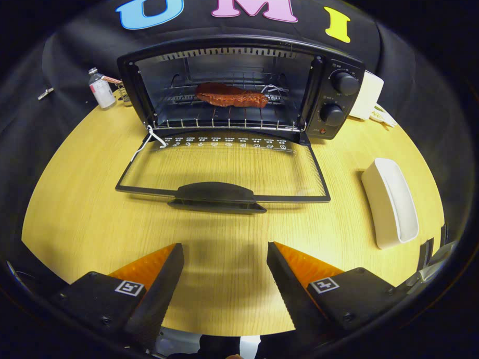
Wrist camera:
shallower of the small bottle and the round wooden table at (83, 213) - The round wooden table
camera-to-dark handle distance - 18.3cm
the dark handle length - 9.0cm
